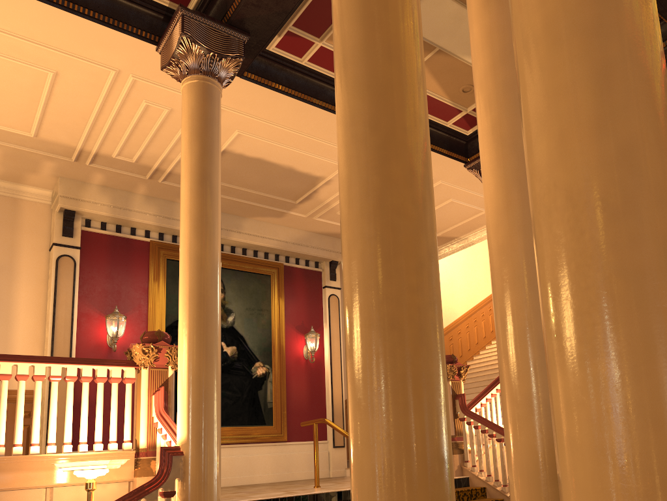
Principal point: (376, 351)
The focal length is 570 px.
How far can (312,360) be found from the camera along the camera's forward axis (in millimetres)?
11197

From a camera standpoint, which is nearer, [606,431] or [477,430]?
[606,431]

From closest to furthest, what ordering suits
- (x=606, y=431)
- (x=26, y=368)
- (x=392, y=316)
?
(x=606, y=431), (x=392, y=316), (x=26, y=368)

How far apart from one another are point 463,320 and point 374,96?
12.7 metres

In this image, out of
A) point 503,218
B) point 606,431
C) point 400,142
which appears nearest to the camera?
point 606,431

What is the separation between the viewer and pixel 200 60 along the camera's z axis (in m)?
5.13

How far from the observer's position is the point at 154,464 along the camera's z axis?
18.1ft

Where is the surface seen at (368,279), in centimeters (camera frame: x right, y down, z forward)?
(-4, -24, 189)

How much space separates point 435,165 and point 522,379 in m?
7.22

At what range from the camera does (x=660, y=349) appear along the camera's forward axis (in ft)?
3.80

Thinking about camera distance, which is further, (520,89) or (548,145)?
(520,89)

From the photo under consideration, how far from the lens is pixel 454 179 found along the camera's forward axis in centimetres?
942

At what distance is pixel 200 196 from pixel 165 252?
204 inches

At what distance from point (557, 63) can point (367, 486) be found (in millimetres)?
1272

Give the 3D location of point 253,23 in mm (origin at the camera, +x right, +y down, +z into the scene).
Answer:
(-1198, -3030, 5233)

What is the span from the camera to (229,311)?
10.3 meters

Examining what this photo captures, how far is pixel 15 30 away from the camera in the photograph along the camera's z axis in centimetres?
569

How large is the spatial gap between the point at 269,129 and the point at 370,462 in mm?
6924

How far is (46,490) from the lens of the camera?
5.04 meters

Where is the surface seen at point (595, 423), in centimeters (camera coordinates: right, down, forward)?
(46, 15, 119)

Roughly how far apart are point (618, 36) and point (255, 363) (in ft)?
31.4

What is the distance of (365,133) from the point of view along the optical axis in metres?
1.98

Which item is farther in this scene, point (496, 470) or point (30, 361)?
point (496, 470)
